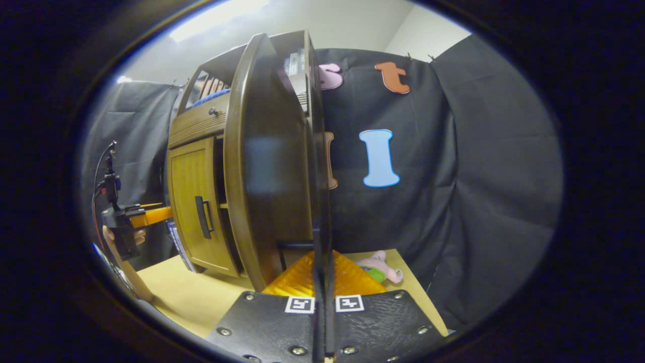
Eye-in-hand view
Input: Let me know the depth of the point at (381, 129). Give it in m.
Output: About 0.748 m
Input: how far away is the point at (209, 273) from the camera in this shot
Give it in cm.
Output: About 51.4 cm
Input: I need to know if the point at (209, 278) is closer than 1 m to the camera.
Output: Yes
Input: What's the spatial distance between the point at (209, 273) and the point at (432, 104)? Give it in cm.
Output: About 158.5 cm
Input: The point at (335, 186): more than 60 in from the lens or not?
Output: No
